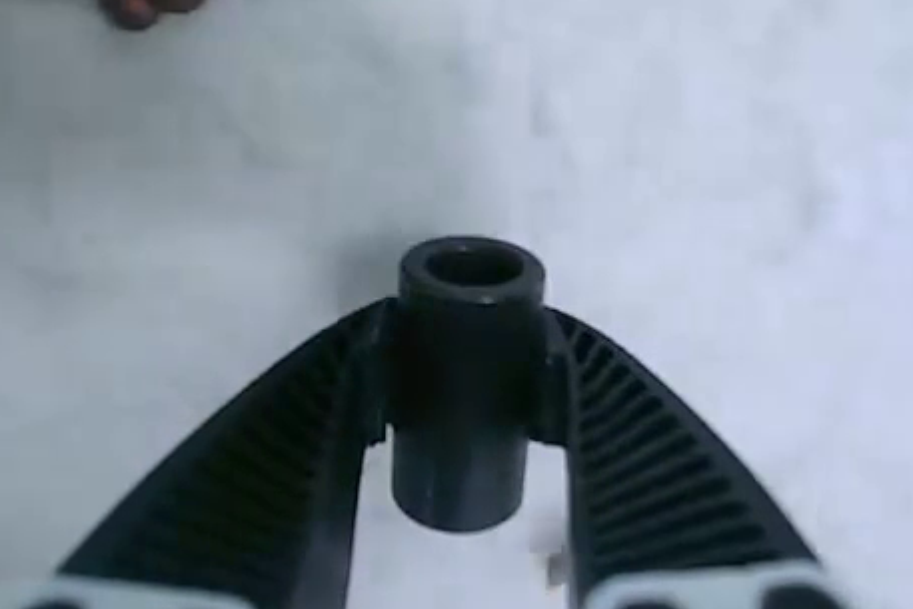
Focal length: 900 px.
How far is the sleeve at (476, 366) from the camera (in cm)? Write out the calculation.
Physical span ≈ 4.0 cm
Edge pixels: (473, 532), (480, 239)
Span in pixels = √((480 - 473)² + (532 - 239)²) = 293 px
Distance from the camera = focal length × physical span / span in pixels = 900 × 4.0 / 293 = 12.3 cm
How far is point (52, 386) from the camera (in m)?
0.157
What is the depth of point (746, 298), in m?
0.143
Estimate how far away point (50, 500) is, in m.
0.168
